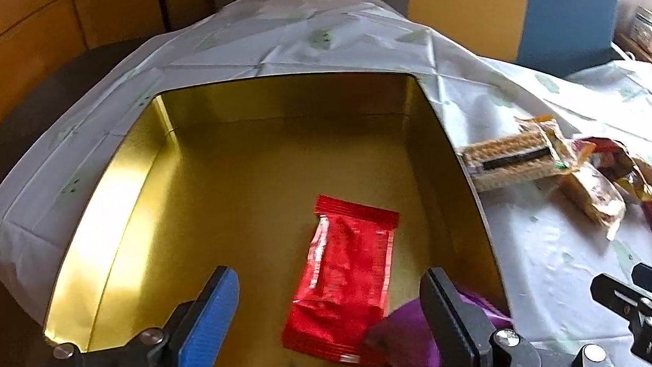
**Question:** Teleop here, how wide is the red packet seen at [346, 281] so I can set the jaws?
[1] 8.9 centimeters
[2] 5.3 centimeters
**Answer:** 2

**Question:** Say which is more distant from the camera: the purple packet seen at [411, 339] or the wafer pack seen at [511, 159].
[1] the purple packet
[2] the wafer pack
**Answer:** 2

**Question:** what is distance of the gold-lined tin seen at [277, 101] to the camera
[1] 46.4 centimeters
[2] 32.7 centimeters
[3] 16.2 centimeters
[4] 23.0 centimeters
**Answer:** 2

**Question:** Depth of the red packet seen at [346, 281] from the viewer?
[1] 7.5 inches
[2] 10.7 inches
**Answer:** 1

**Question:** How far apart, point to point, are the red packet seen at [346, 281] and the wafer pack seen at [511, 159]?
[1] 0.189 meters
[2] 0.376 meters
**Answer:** 1

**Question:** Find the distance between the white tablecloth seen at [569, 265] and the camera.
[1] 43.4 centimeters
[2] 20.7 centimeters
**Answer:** 2

